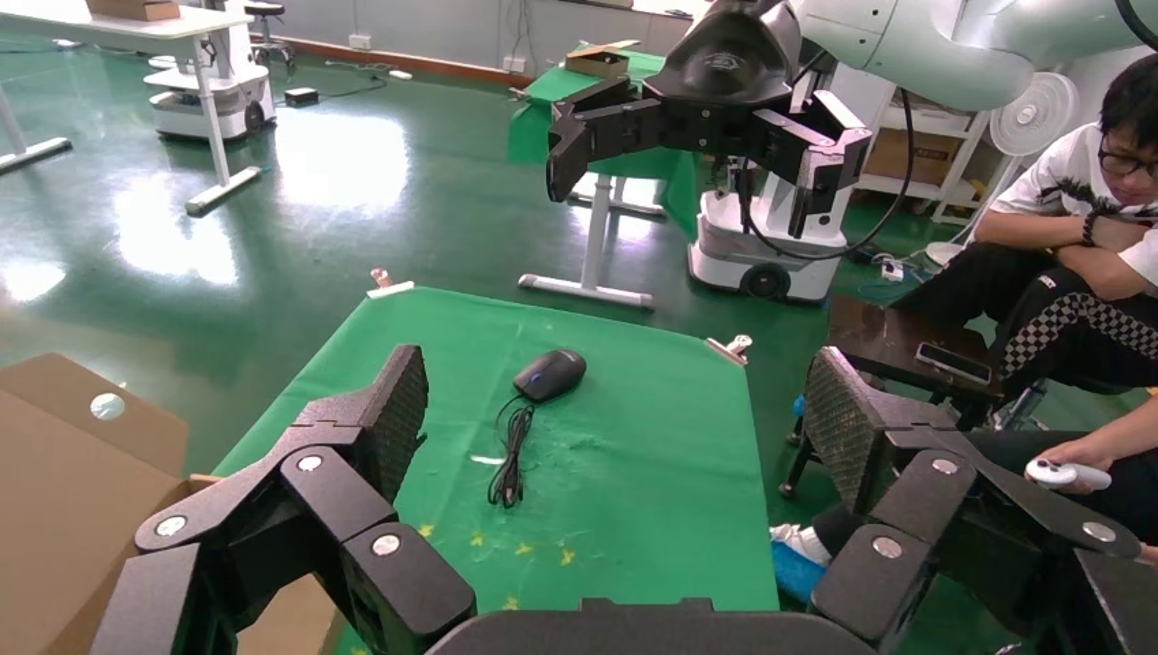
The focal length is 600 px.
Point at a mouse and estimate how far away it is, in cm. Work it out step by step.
Pixel: (552, 373)
Edges: (539, 356), (562, 394)
Apparent size = √((562 − 539)² + (394 − 356)²) = 44 px
Actual size ≈ 5.6 cm
Depth = focal length × actual size ÷ apparent size = 600 × 5.6 ÷ 44 = 76.4 cm
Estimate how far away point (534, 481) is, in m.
0.638
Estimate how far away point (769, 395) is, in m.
1.878
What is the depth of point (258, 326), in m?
1.817
